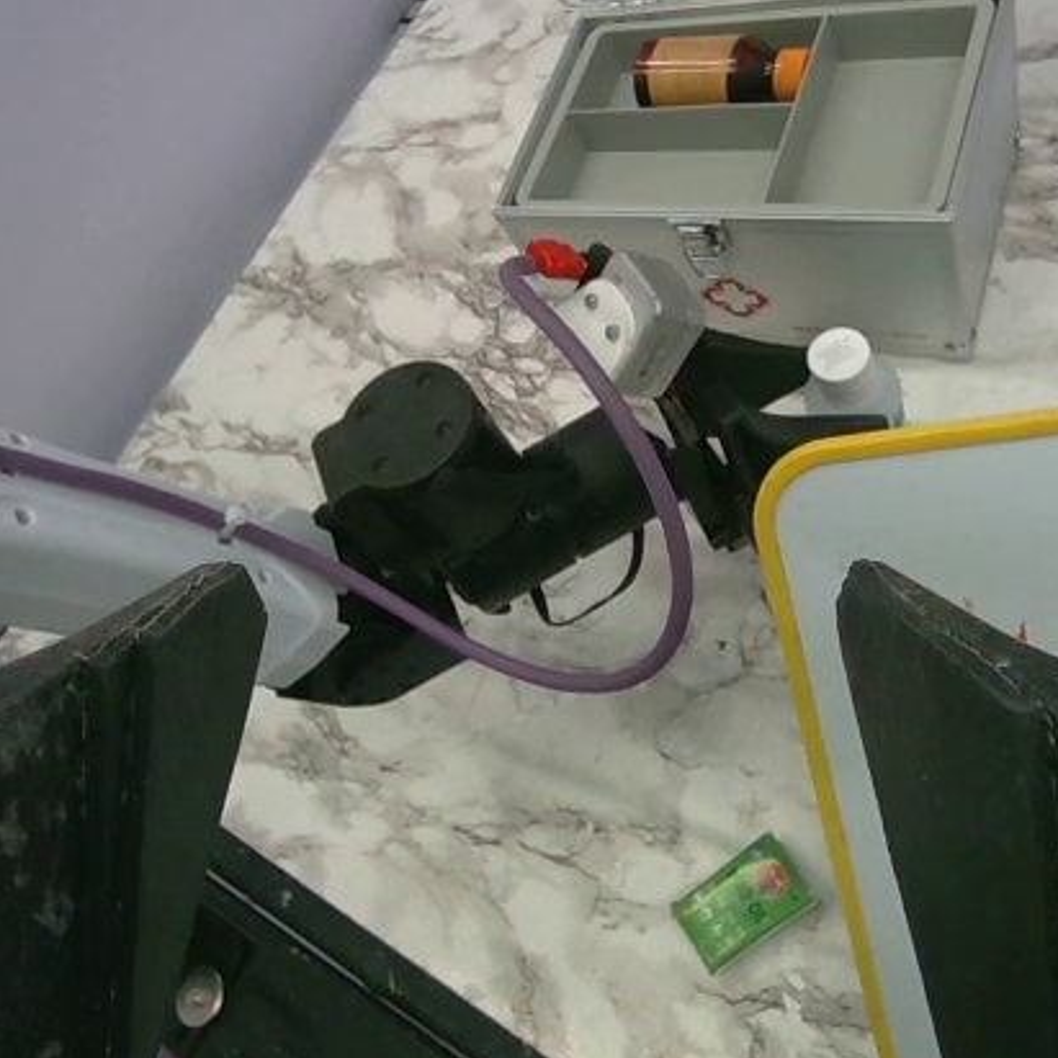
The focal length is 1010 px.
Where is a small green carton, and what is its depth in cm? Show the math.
Position in the image: (755, 894)
Edges: (688, 938), (795, 867)
Size in the image = sqrt((795 - 688)**2 + (938 - 867)**2) = 128 px
Physical size ~ 5.7 cm
Distance from the camera = focal length * physical size / size in the image = 1010 * 5.7 / 128 = 45.0 cm
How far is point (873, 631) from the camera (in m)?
0.13
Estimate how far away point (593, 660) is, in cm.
54.8
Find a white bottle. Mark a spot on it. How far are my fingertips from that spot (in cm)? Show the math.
Where the fingertips would meet: at (542, 590), depth ~ 14.9 cm
White bottle: at (850, 379), depth ~ 45.6 cm
Forward = object depth - fingertip depth = 45.6 - 14.9 = 30.7 cm
Right of the fingertips ~ 12.7 cm
Down from the fingertips ~ -5.5 cm
Total distance = sqrt(forward**2 + right**2 + down**2) = sqrt(30.7**2 + 12.7**2 + (-5.5)**2) = 33.7 cm
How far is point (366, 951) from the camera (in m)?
0.52
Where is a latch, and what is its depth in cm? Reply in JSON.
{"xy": [704, 238], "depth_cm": 51.3}
